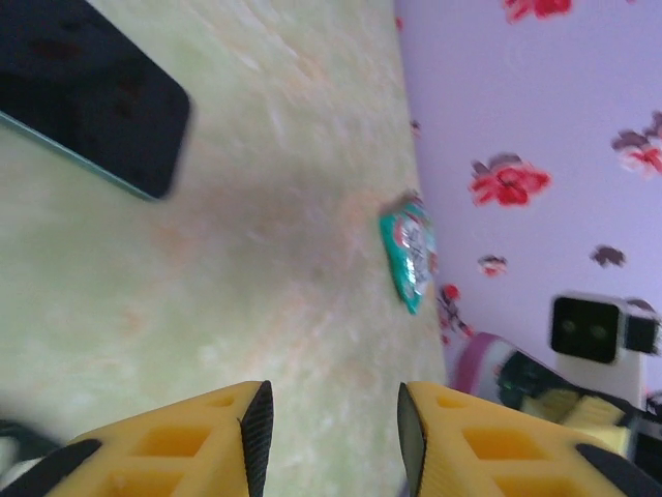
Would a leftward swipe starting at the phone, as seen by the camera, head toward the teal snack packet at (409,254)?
no
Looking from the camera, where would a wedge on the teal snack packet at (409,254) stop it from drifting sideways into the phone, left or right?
left
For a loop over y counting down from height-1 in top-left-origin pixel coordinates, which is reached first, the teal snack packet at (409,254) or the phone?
the teal snack packet
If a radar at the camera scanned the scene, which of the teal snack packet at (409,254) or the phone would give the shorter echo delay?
the phone
